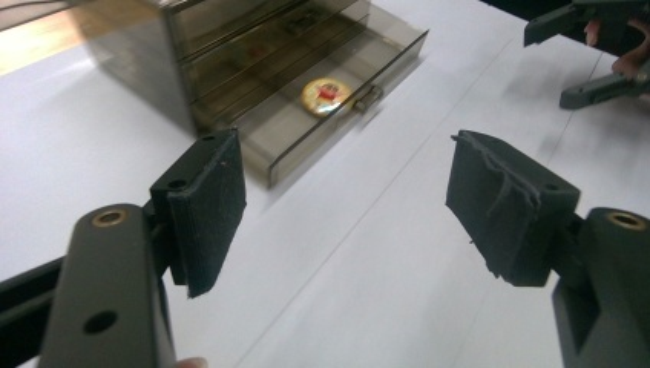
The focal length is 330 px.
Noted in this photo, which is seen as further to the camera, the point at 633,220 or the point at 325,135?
the point at 325,135

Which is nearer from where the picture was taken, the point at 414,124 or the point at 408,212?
the point at 408,212

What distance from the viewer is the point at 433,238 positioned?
22.8 centimetres

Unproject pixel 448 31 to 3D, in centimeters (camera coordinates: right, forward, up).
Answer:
(14.4, 38.6, 17.9)

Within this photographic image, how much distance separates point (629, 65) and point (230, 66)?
12.01 inches

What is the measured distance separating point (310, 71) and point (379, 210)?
0.153 metres

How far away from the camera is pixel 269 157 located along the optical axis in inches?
8.44

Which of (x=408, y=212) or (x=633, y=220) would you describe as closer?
(x=633, y=220)

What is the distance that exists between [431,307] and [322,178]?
112 mm

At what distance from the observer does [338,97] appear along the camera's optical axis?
29.2 cm

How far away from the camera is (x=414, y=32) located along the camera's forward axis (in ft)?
1.079

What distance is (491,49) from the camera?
376 millimetres

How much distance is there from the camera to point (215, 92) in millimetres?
235

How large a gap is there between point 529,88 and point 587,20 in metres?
0.070

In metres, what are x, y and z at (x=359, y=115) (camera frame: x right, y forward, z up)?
(0.030, 0.288, 0.059)

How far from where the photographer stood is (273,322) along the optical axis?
18.6 cm

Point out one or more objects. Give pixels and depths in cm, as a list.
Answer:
- round yellow-and-red disc (325, 94): 29.2 cm

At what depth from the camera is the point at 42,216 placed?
20.6 centimetres
